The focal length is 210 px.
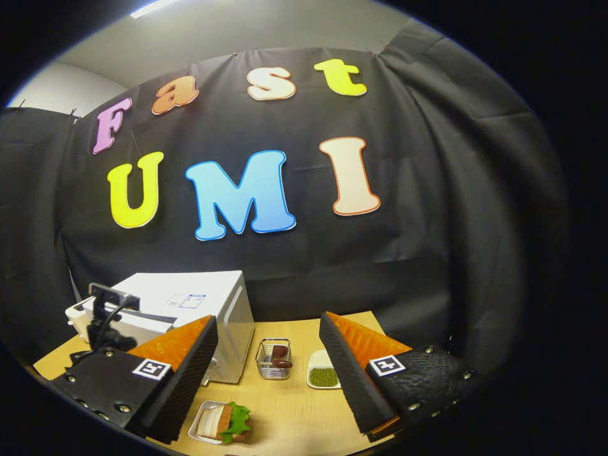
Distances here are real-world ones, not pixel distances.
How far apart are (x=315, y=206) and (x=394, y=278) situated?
1.356 feet

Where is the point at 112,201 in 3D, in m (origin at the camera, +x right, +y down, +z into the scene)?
(-0.761, -0.132, 0.537)

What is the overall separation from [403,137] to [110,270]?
1349mm

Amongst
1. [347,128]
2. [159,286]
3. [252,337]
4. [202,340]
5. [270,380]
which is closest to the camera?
[202,340]

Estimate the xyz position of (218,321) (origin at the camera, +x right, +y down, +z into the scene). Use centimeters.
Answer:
(-15.5, 20.4, 32.4)

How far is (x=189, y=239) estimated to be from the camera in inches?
23.97

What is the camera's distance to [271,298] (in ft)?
2.131

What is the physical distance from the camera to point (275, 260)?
0.646 m

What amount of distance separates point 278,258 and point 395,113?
783 millimetres

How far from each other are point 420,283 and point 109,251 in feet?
4.172

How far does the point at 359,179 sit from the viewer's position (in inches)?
25.70

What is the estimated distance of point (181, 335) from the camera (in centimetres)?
9.3

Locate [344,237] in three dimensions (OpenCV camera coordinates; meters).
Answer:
(0.134, 0.034, 0.661)

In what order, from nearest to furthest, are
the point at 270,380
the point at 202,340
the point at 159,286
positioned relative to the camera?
1. the point at 202,340
2. the point at 270,380
3. the point at 159,286

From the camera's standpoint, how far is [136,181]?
0.557 meters

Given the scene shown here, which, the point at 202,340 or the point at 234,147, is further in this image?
the point at 234,147

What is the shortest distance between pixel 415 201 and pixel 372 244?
0.803 feet

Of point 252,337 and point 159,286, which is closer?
point 159,286

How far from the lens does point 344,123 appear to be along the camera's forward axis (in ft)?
2.097

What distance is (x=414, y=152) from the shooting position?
0.630 m

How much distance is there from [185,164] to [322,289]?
2.249 feet

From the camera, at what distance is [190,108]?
1.852 ft
